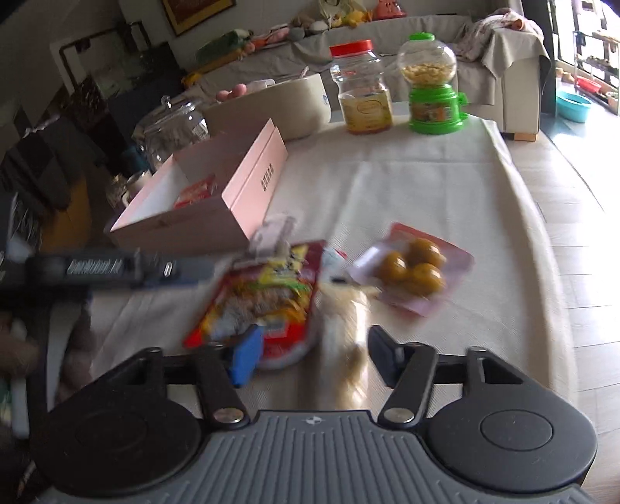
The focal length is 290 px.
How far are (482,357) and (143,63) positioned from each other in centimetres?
286.9

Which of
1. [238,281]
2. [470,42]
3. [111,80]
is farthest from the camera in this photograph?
[111,80]

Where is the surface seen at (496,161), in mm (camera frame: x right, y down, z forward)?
(212, -119, 273)

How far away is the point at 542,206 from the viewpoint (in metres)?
0.877

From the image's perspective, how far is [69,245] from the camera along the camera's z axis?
48.91 inches

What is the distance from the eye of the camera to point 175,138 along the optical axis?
0.735 m

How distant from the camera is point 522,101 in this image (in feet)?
3.398

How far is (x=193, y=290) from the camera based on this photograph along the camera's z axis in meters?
0.277

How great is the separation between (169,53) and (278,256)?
2.872m

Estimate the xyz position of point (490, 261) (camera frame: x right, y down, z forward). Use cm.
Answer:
(13.8, -0.2, 19.7)

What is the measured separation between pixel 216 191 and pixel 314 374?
1.105 feet

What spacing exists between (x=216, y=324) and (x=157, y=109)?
2.243 metres

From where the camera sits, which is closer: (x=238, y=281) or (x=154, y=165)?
(x=238, y=281)

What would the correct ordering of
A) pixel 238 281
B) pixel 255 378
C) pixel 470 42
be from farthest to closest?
pixel 470 42 → pixel 238 281 → pixel 255 378

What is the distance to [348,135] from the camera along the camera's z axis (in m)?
0.423

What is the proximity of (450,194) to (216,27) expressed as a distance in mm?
2603

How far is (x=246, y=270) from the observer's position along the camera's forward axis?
0.248 metres

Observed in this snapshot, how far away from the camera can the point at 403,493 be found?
3.4 cm

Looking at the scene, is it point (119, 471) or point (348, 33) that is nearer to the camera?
point (119, 471)

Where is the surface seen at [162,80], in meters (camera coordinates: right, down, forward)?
(-1.297, -1.574, 1.871)

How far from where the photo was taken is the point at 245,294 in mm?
227

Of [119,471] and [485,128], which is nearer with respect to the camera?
[119,471]

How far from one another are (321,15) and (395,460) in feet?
7.489
